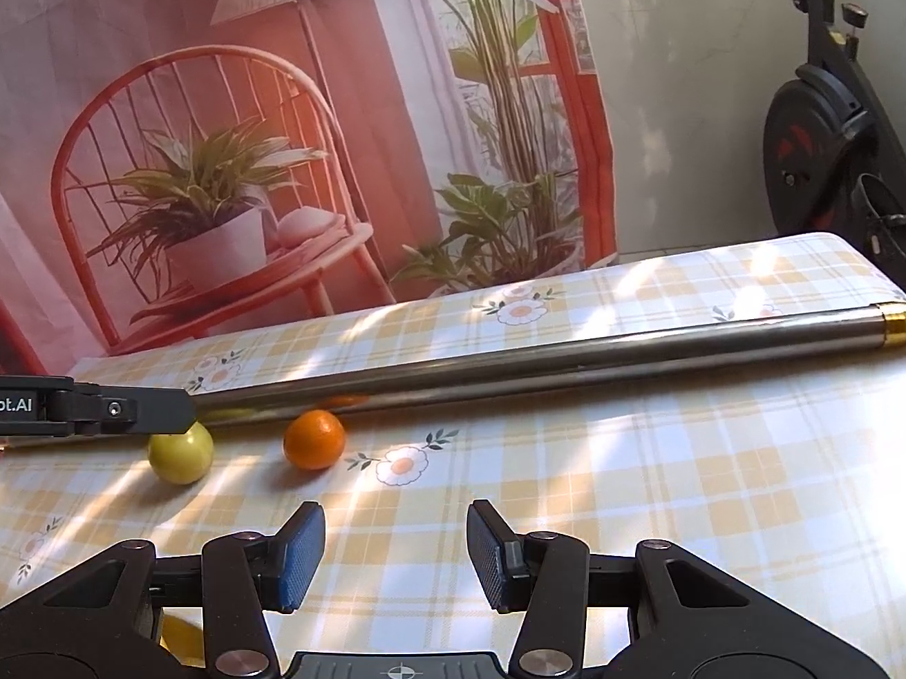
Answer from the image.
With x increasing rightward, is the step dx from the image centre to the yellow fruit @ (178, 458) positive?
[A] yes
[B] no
B
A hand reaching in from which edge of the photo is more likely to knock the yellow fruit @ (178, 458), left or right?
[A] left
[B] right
A
